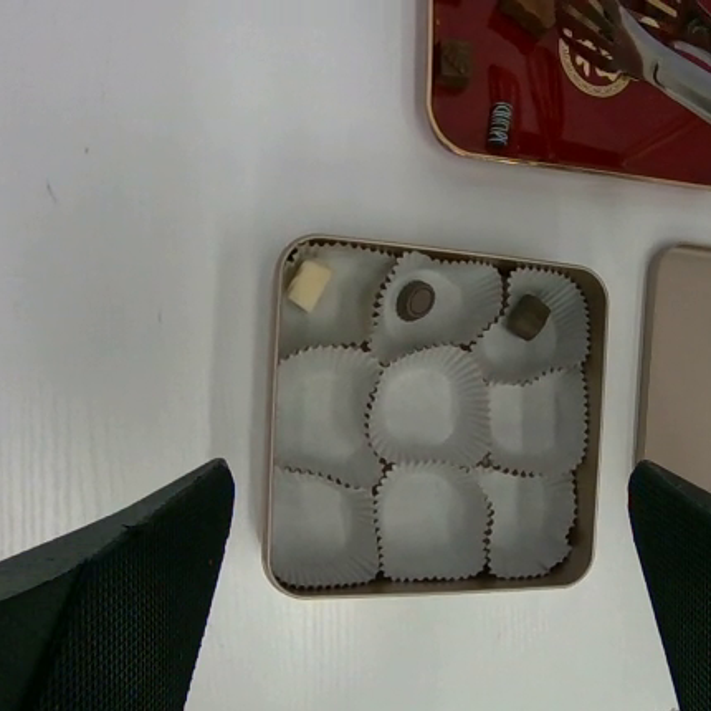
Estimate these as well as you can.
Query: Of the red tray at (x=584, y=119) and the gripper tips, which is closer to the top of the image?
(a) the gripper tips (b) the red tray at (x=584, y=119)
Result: (b)
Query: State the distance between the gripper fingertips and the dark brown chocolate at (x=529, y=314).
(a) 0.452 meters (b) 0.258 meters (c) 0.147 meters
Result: (b)
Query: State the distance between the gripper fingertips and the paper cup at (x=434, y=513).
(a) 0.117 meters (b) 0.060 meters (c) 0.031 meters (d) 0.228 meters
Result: (d)
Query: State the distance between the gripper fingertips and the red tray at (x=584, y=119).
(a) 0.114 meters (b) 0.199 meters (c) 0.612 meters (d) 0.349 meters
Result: (d)
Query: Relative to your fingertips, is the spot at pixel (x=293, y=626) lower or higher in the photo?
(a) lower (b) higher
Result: (a)
